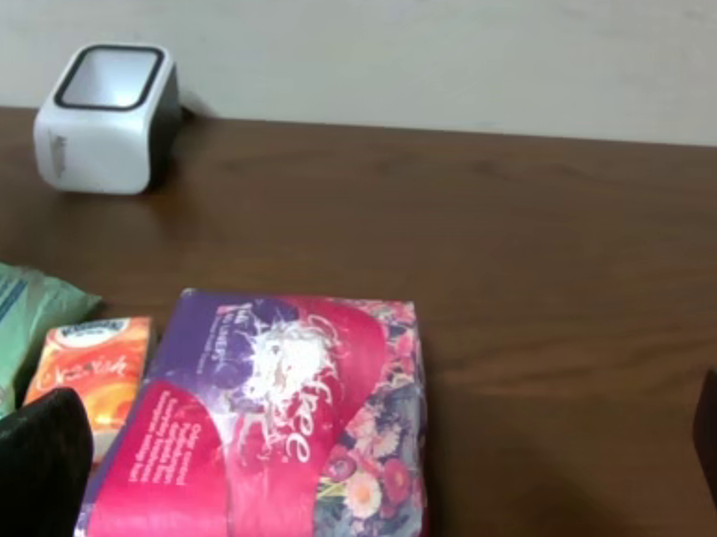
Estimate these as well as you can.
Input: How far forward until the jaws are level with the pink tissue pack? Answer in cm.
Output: Still 8.5 cm.
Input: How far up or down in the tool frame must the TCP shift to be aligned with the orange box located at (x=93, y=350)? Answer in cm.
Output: The TCP, moving up or down in the end effector's frame to center on the orange box located at (x=93, y=350), needs to go 10.8 cm down.
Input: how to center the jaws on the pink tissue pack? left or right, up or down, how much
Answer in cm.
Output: 4.1 cm left and 9.5 cm down to line up with the pink tissue pack.
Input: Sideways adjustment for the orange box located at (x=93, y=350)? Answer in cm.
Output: Close to 13.8 cm left.
